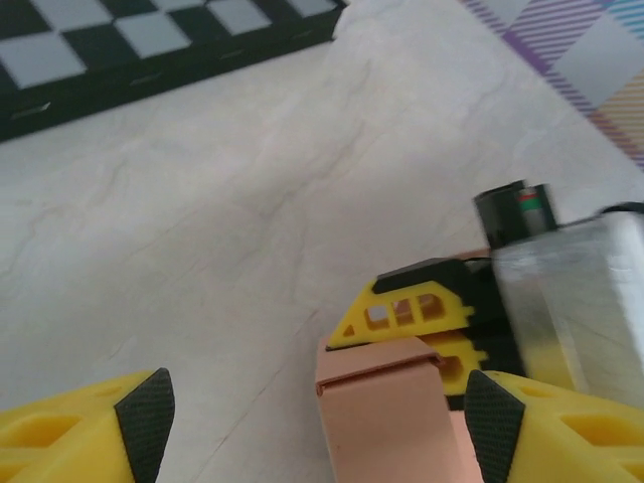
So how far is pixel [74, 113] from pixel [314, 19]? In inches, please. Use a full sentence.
A straight line from pixel [74, 113] to pixel [314, 19] would be 9.0 inches long.
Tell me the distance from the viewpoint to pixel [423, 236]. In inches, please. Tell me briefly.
From the lens, pixel [423, 236] is about 13.3 inches away.
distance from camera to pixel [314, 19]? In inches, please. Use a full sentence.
As far as I can tell, pixel [314, 19] is 14.6 inches from the camera.
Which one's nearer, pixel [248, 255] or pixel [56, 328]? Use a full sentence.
When pixel [248, 255] and pixel [56, 328] are compared by distance to the camera, the closer is pixel [56, 328].
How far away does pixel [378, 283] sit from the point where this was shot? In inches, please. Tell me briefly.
Along the camera's viewing axis, pixel [378, 283] is 6.3 inches out.
